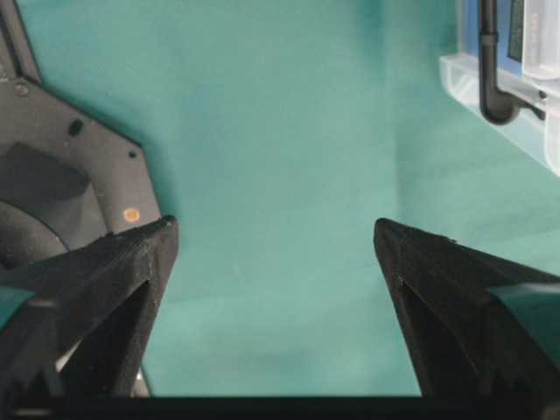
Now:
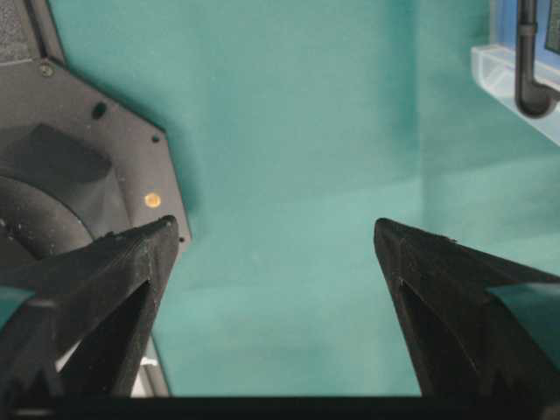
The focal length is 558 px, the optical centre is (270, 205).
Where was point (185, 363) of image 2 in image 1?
[170, 375]
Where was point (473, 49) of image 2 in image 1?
[442, 58]
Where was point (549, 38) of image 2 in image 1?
[511, 47]
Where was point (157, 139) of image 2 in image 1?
[134, 154]
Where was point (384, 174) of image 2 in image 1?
[360, 182]
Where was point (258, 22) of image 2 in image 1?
[230, 37]
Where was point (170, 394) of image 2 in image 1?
hidden
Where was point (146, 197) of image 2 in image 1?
[125, 211]
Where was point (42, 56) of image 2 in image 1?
[17, 76]
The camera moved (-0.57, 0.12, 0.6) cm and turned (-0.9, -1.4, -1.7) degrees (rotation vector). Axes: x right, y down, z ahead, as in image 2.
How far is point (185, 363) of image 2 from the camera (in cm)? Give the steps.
Match in image 1: (170, 375)
Lens distortion: small
Corrected for the turn = (170, 375) rotated by (0.9, 1.4, 1.7) degrees = (180, 362)
Disparity in x = 180 − 185 = -5 px, too small to triangulate
Depth ≈ 48.6 cm
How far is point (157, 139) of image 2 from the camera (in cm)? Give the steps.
Match in image 1: (134, 154)
Lens distortion: small
Corrected for the turn = (134, 154) rotated by (0.9, 1.4, 1.7) degrees = (150, 142)
Disparity in x = 150 − 157 = -7 px, too small to triangulate
Depth ≈ 38.3 cm
